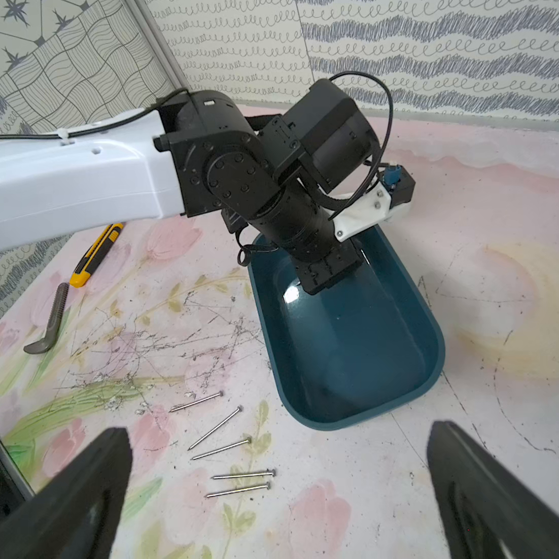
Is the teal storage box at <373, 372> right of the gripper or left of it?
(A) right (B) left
A
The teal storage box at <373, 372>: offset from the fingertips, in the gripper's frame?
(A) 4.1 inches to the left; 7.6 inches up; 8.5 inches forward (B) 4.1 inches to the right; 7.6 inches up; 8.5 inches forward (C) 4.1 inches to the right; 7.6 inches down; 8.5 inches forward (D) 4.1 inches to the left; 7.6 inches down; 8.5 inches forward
C
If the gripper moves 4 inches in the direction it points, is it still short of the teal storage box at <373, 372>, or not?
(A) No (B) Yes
B
